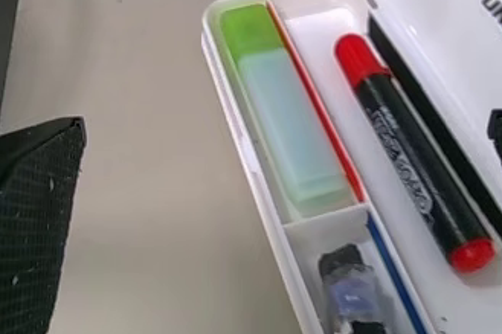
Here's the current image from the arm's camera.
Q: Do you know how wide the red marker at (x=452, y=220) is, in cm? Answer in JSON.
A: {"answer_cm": 1.7}
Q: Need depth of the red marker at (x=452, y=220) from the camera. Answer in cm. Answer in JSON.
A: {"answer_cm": 21.8}
